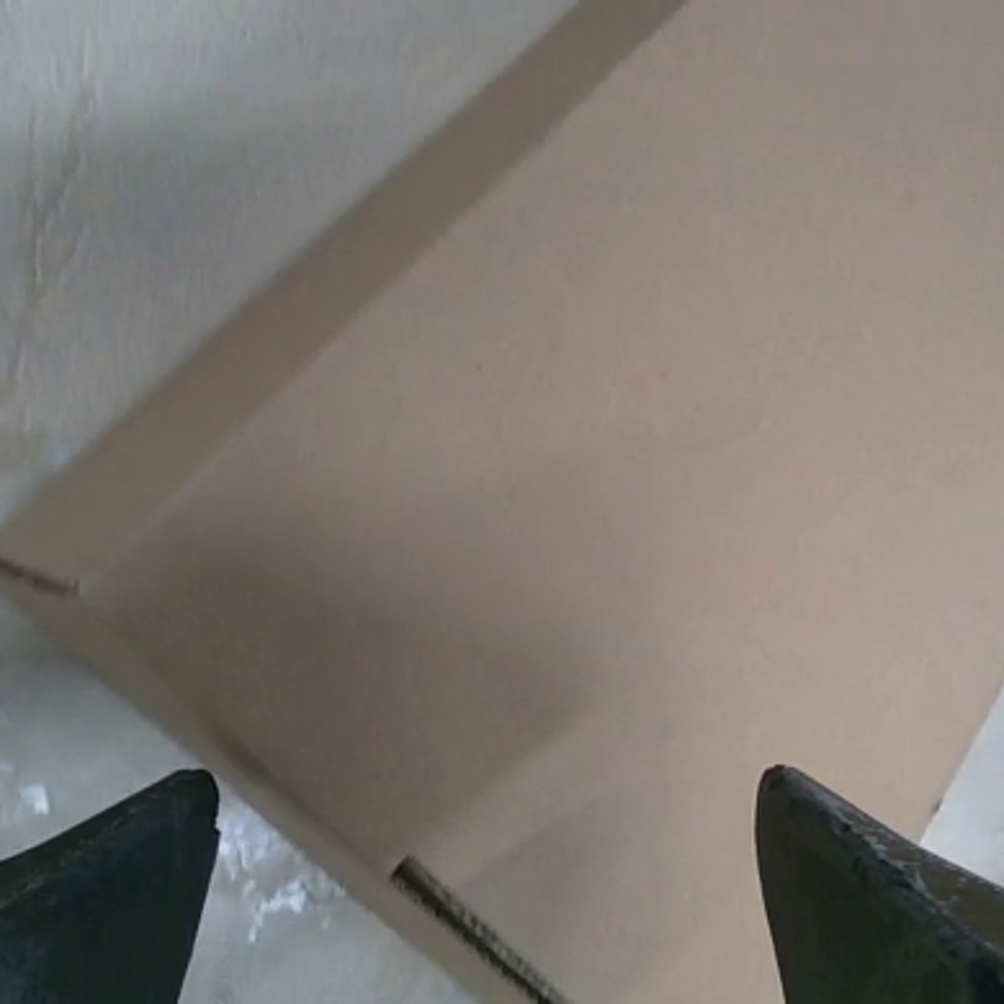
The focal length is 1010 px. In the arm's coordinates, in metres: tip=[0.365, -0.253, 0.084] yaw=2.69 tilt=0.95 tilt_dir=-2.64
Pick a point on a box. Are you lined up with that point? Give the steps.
Box: at (662, 451)
Going straight down, the gripper lands at: (463, 787)
Offset right in the picture ≈ 0.040 m
Offset up in the picture ≈ 0.051 m
Picture right, in the arm's axes = (cos(yaw), sin(yaw)) = (cos(2.69), sin(2.69)) = (-0.900, 0.436)
Picture up, in the arm's axes = (-sin(yaw), cos(yaw)) = (-0.436, -0.900)
Move = offset right * picture right + offset up * picture up = 0.040 * (-0.900, 0.436) + 0.051 * (-0.436, -0.900) = (-0.058, -0.028) m
New position = tip + move = (0.365, -0.253) + (-0.058, -0.028) = (0.307, -0.281) m
Distance to move = sqrt((-0.058)^2 + (-0.028)^2) = 0.064 m
Lined up (within 0.02 m)? 0.064 >= 0.02, so no
